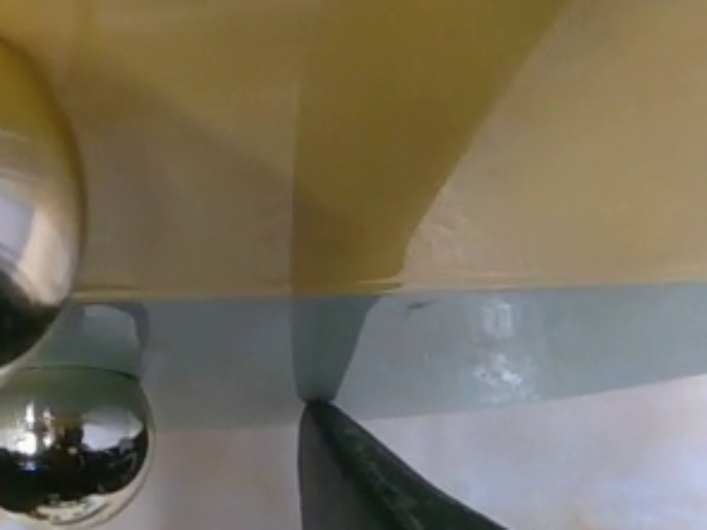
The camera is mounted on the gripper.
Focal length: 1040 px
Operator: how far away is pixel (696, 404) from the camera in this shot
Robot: 19.8 centimeters
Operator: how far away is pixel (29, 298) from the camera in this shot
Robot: 7.0 centimeters
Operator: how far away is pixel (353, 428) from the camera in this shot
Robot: 13.3 centimeters
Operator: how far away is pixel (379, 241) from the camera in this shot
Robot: 10.9 centimeters
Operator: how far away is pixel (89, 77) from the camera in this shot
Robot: 7.9 centimeters
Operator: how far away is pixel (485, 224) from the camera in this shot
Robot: 10.9 centimeters
